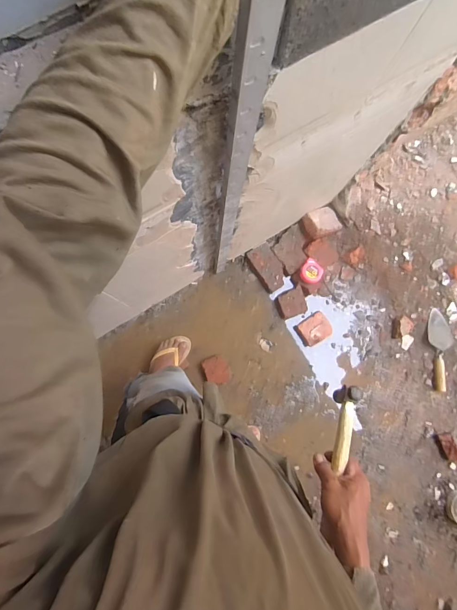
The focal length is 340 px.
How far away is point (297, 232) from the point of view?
4.587ft

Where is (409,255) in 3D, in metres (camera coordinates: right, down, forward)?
(0.735, -0.206, 1.410)

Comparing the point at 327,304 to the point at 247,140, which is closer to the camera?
the point at 247,140

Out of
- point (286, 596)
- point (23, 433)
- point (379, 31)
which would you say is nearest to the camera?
point (23, 433)

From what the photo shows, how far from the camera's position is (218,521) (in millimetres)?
237

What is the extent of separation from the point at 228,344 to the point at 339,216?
690 millimetres

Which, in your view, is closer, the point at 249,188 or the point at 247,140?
the point at 247,140

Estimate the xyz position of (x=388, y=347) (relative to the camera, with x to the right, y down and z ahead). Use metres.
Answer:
(0.637, 0.162, 1.406)

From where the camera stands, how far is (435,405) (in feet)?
4.592

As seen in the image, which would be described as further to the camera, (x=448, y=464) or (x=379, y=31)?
(x=448, y=464)

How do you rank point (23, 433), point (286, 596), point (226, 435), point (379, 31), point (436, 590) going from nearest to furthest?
1. point (23, 433)
2. point (286, 596)
3. point (226, 435)
4. point (379, 31)
5. point (436, 590)

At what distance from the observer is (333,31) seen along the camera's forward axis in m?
0.405

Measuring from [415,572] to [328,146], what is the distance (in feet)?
4.971

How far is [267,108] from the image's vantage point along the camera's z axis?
1.621 feet

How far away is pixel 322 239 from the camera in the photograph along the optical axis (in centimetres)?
138.6

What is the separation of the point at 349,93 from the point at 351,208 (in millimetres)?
819

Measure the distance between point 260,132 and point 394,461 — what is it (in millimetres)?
1333

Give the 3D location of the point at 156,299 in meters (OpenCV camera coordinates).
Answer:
(-0.281, -0.028, 1.319)

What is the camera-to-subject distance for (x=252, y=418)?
1.343m

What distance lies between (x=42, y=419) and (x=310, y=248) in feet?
4.360

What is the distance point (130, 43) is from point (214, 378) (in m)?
1.215

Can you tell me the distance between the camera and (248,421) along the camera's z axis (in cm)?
133.9

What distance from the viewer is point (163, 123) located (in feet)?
0.819
